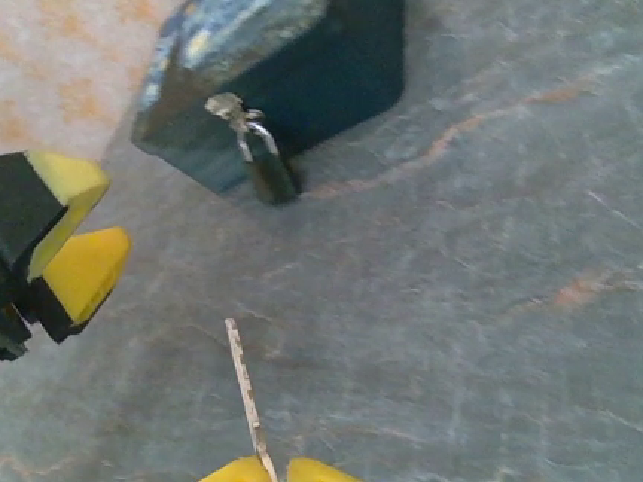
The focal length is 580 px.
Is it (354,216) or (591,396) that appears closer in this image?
(591,396)

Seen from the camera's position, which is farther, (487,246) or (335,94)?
(335,94)

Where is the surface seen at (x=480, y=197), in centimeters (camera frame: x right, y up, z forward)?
(7.3, 2.0, 27.7)

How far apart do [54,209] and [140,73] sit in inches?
20.67

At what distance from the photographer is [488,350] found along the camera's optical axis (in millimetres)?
238

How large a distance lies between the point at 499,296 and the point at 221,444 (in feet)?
0.56

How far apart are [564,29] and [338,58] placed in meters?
0.11

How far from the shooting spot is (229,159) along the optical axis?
0.40 m

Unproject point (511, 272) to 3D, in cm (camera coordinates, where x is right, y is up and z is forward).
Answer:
(7.9, -1.4, 24.8)

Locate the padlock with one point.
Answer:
(270, 167)

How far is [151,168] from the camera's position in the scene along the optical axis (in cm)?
53.3

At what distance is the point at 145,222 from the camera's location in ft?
1.61

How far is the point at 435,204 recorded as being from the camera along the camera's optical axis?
0.956ft

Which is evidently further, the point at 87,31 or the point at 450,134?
the point at 87,31

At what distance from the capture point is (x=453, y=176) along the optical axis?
0.961 feet

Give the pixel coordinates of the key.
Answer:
(249, 396)

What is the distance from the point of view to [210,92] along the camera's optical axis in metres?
0.34

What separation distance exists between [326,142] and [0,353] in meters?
0.23

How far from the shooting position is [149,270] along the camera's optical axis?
451mm
